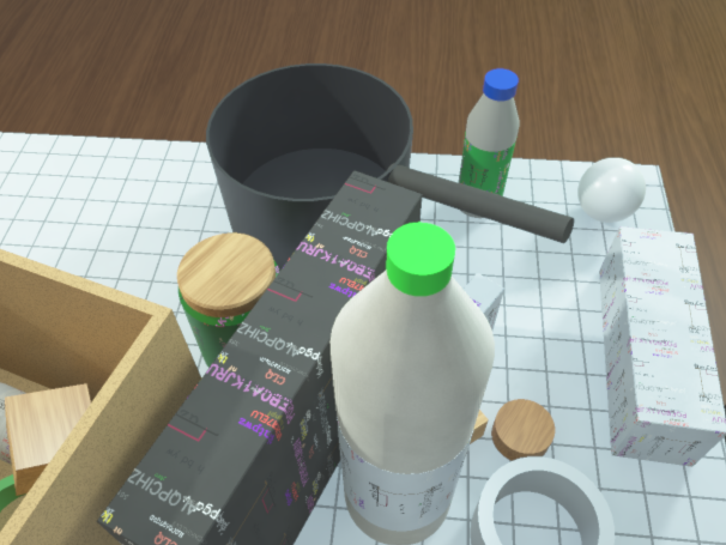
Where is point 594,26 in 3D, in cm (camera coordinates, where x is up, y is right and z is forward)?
(77.6, 73.4, 213.5)

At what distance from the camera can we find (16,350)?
1.776ft

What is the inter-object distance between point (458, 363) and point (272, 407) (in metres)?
0.12

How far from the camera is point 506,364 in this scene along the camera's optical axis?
608mm

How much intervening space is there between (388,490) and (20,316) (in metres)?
0.29

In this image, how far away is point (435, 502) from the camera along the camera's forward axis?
44.2cm

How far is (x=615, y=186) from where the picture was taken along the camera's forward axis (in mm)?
665

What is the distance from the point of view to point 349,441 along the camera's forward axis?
39.2 cm

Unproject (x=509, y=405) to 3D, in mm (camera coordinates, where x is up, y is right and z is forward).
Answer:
(-114, 125, 559)

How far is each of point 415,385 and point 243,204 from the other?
1.132 ft

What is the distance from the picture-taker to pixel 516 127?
2.095ft

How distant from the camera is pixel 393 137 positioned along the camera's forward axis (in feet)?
2.33

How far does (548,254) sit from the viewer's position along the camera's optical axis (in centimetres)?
68.8

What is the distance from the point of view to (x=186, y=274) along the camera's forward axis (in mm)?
524

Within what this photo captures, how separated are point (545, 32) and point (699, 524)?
1.89m

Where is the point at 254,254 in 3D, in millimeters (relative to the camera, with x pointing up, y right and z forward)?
(14, -89, 537)

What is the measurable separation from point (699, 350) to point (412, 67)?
5.363ft
